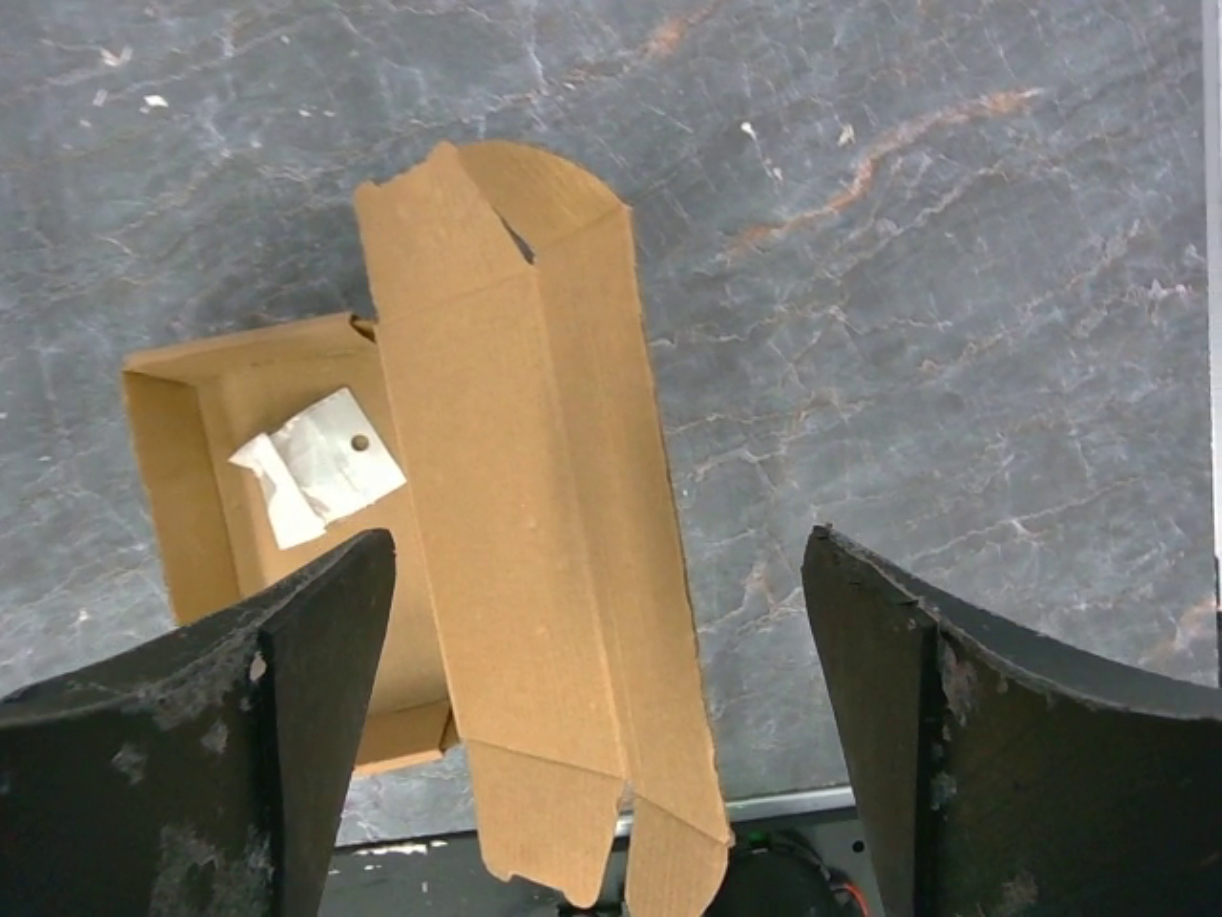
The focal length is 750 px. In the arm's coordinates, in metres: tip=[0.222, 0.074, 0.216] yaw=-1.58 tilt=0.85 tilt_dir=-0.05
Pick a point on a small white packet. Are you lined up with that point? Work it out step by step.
Small white packet: at (325, 467)
Spot straight below the gripper: (584, 509)
Gap right in the picture ~ -0.114 m
Gap up in the picture ~ 0.009 m
Picture right, in the arm's axes = (cos(yaw), sin(yaw)) = (cos(-1.58), sin(-1.58)) = (-0.009, -1.000)
Picture up, in the arm's axes = (-sin(yaw), cos(yaw)) = (1.000, -0.009)
Move = gap right * picture right + gap up * picture up = -0.114 * (-0.009, -1.000) + 0.009 * (1.000, -0.009) = (0.010, 0.114) m
Target = tip + move = (0.222, 0.074) + (0.010, 0.114) = (0.232, 0.188) m
Length of the move = sqrt(0.010**2 + 0.114**2) = 0.114 m
Lined up (within 0.02 m)? 0.114 >= 0.02, so no
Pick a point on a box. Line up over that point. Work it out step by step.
Box: at (541, 616)
Spot straight below the gripper: (584, 509)
Gap right in the picture ~ -0.015 m
Gap up in the picture ~ -0.039 m
Picture right, in the arm's axes = (cos(yaw), sin(yaw)) = (cos(-1.58), sin(-1.58)) = (-0.009, -1.000)
Picture up, in the arm's axes = (-sin(yaw), cos(yaw)) = (1.000, -0.009)
Move = gap right * picture right + gap up * picture up = -0.015 * (-0.009, -1.000) + (-0.039) * (1.000, -0.009) = (-0.039, 0.015) m
Target = tip + move = (0.222, 0.074) + (-0.039, 0.015) = (0.183, 0.089) m
Length of the move = sqrt((-0.039)**2 + 0.015**2) = 0.042 m
Lined up before moving (within 0.02 m)? 0.042 >= 0.02, so no
